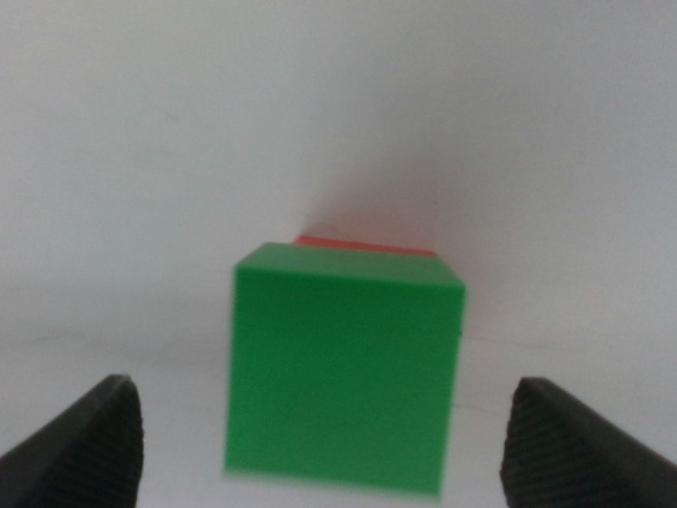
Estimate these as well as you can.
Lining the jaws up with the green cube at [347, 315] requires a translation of 0.7 cm to the right and 0.7 cm up.
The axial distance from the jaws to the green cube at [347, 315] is 3.1 cm.
